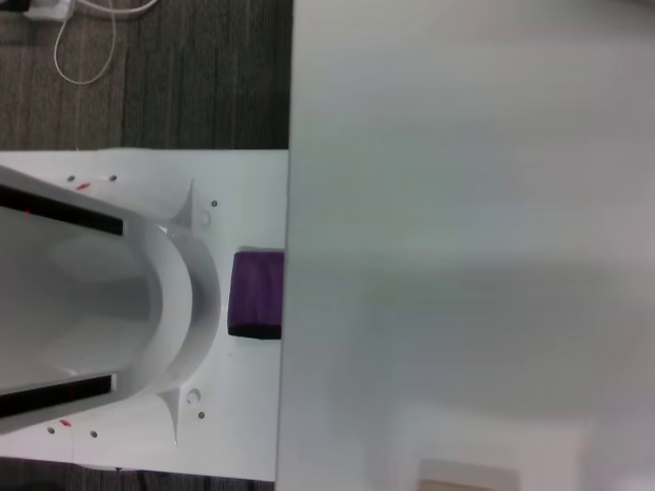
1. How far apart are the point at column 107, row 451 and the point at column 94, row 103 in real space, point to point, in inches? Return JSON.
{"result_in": 26.9}
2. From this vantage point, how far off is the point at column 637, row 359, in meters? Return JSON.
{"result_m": 0.200}
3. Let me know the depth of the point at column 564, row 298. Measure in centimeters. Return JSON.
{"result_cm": 20.6}
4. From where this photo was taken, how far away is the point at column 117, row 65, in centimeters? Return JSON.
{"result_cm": 117.7}
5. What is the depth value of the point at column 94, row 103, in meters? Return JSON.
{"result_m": 1.175}
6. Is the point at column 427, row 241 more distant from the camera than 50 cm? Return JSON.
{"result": false}
